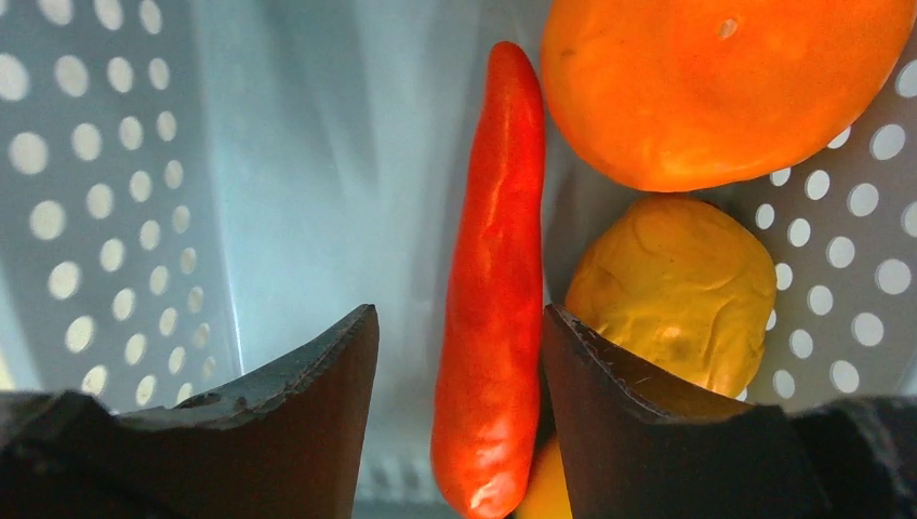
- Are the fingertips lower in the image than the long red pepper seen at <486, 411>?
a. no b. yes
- a
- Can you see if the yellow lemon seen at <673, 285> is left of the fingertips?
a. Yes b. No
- b
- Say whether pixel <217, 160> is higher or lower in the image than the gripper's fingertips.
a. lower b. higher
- b
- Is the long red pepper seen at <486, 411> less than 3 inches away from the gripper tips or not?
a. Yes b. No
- a
